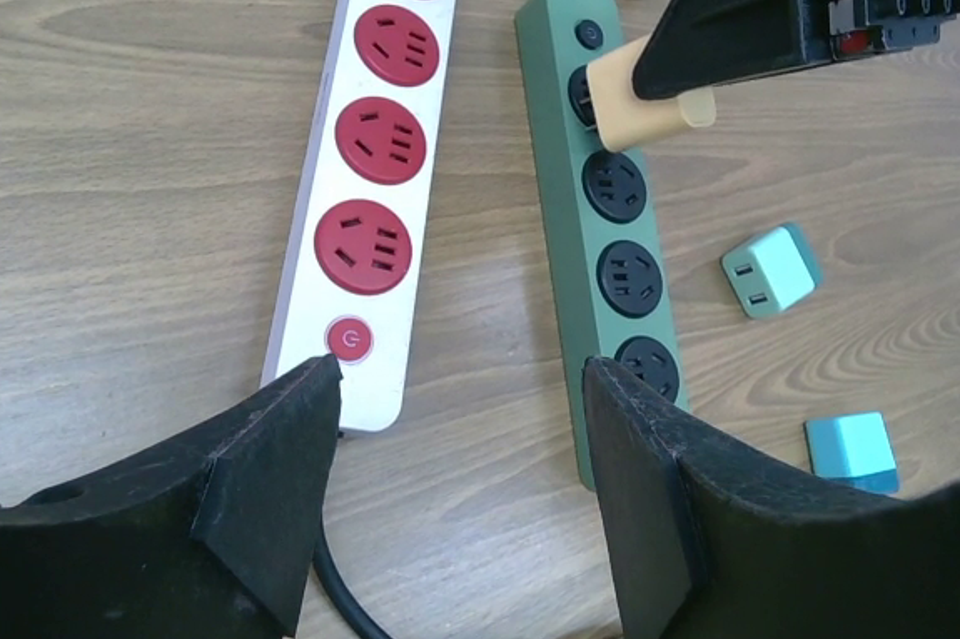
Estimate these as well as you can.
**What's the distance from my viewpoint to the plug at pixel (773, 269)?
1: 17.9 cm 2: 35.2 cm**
2

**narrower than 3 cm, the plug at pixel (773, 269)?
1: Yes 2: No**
2

